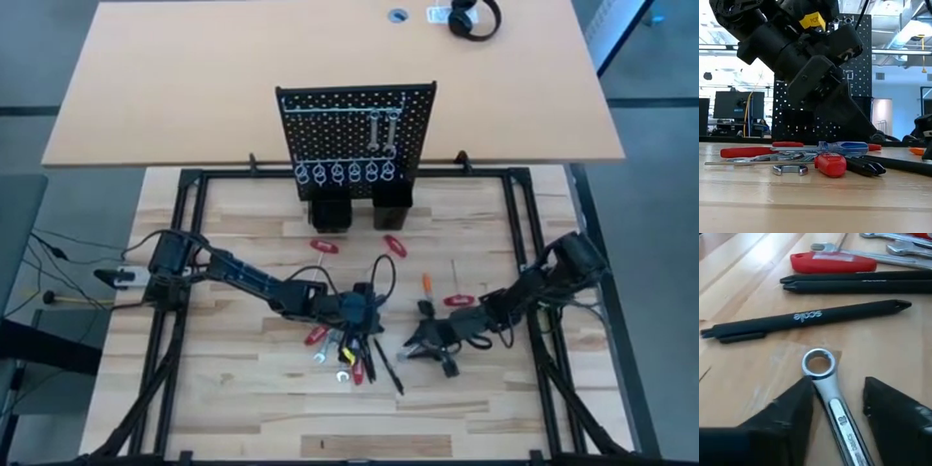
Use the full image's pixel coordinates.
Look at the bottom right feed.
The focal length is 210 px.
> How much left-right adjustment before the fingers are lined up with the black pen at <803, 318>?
Left by 21mm
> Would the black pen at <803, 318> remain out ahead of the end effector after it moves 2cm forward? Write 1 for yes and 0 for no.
1
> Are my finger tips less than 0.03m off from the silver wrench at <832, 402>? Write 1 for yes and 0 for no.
1
